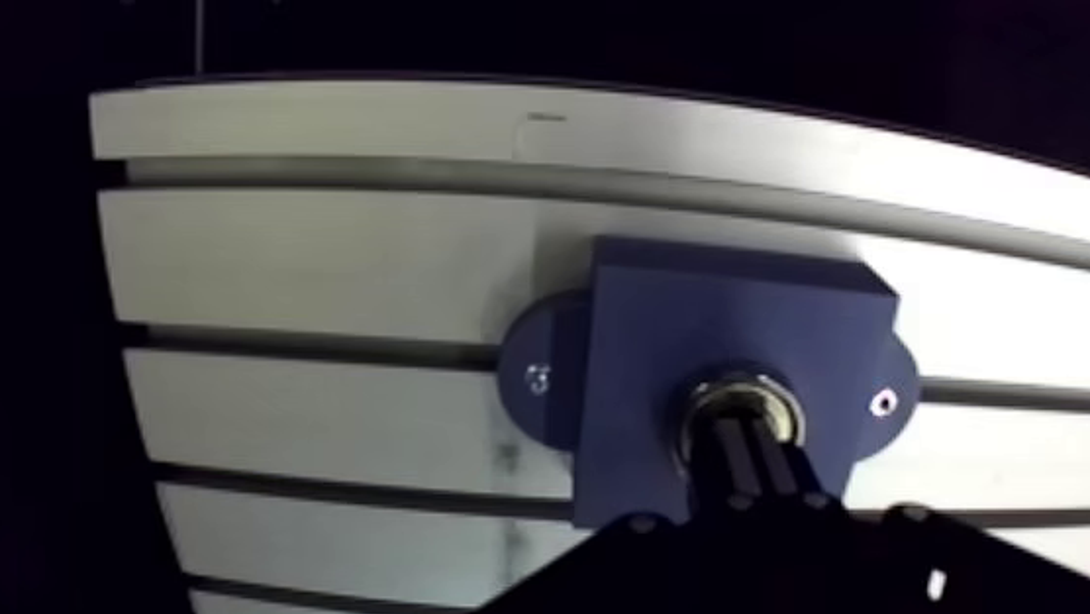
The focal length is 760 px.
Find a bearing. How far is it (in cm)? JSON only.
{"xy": [747, 379], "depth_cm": 17.7}
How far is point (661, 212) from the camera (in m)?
0.189
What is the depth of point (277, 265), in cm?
18.9
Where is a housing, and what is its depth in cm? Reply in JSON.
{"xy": [645, 334], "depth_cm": 17.6}
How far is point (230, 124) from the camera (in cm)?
17.0
